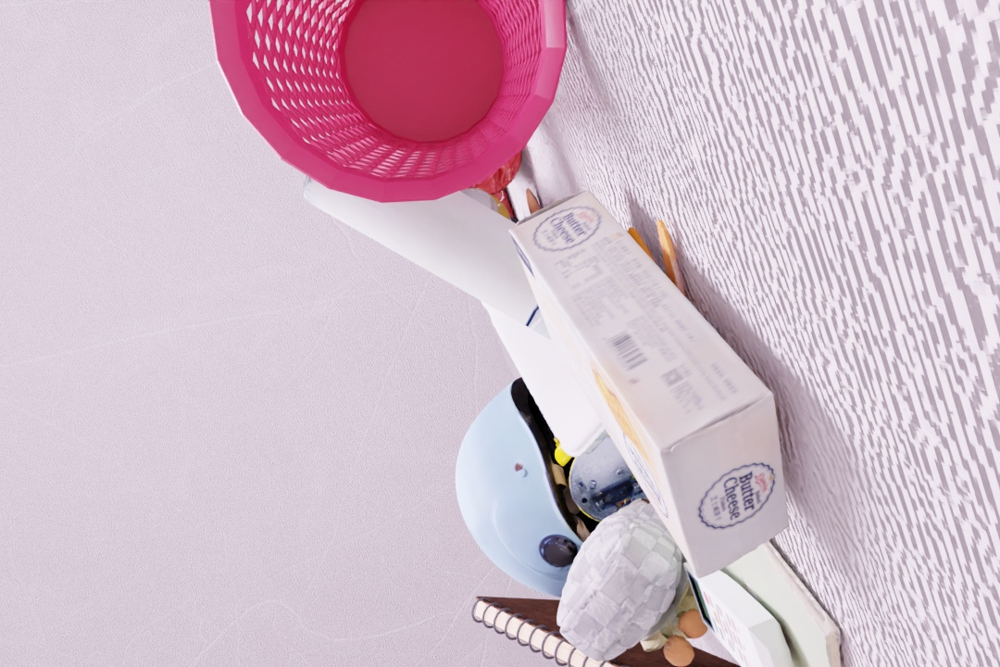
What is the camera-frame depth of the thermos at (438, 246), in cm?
64.7
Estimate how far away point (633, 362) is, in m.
0.434
